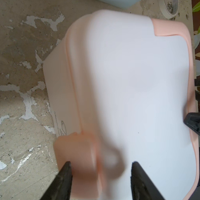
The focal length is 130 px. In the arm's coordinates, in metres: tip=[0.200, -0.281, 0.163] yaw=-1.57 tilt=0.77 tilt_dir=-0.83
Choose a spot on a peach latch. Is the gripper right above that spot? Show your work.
Peach latch: pixel (76, 158)
Where the gripper would land: (102, 169)
Error right in the picture ≈ -0.017 m
Error up in the picture ≈ 0.009 m
Picture right, in the arm's axes = (cos(yaw), sin(yaw)) = (cos(-1.57), sin(-1.57)) = (0.001, -1.000)
Picture up, in the arm's axes = (-sin(yaw), cos(yaw)) = (1.000, 0.001)
Move = error right · picture right + error up · picture up = -0.017 · (0.001, -1.000) + 0.009 · (1.000, 0.001) = (0.009, 0.017) m
New position = tip + move = (0.200, -0.281) + (0.009, 0.017) = (0.209, -0.264) m
Distance to move = √(0.009² + 0.017²) = 0.019 m
Lined up (within 0.02 m)? 0.019 < 0.02, so yes
